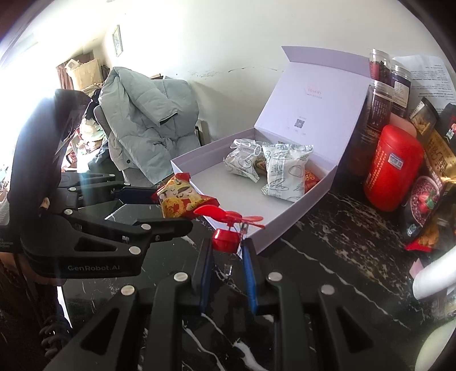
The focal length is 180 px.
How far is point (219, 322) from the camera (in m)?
0.17
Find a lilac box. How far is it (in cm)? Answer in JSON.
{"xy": [319, 94], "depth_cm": 28.9}
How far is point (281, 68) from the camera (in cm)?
44.0
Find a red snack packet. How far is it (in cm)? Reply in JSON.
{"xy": [178, 197], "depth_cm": 15.6}
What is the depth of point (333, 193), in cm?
30.0
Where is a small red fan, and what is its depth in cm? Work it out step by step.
Location: (225, 241)
Edges: (222, 251), (231, 211)
Size in the image = √((231 - 222)² + (251 - 211)²) = 41 px
Actual size ≈ 2.8 cm
Depth = focal length · actual size / size in the image = 180 · 2.8 / 41 = 12.3 cm
